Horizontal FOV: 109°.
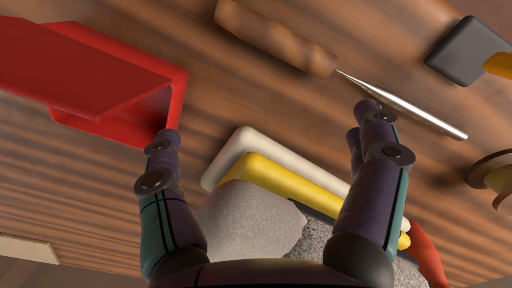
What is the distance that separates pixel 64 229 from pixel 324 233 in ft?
2.170

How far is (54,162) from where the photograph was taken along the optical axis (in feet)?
1.099

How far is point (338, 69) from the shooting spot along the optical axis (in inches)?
8.72

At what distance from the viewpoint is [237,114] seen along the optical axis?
263 mm

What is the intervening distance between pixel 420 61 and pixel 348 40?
91 millimetres

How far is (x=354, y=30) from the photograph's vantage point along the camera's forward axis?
0.197 meters

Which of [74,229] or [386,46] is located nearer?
[386,46]

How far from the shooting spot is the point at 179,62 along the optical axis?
222 mm

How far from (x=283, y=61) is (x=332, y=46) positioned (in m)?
0.056

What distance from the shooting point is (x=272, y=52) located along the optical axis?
192 mm

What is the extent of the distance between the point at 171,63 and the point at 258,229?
8.14 inches

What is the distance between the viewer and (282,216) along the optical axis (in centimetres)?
18.9

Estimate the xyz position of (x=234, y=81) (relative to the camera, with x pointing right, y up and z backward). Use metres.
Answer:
(-0.027, 0.079, -0.234)

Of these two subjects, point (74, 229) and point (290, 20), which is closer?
point (290, 20)

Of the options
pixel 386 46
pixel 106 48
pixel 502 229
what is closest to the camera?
pixel 106 48

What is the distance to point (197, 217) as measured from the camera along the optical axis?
0.198 meters

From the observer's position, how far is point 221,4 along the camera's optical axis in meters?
0.168

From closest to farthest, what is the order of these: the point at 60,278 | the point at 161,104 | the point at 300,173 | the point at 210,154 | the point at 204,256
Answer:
the point at 204,256, the point at 161,104, the point at 300,173, the point at 210,154, the point at 60,278

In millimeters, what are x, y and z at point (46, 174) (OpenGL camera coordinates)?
(-404, -59, -356)

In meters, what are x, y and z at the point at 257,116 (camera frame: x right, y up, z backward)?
(0.002, 0.039, -0.264)

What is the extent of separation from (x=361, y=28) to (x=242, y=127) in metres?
0.175

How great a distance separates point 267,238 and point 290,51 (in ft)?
0.607

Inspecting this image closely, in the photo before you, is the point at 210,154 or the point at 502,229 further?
the point at 502,229
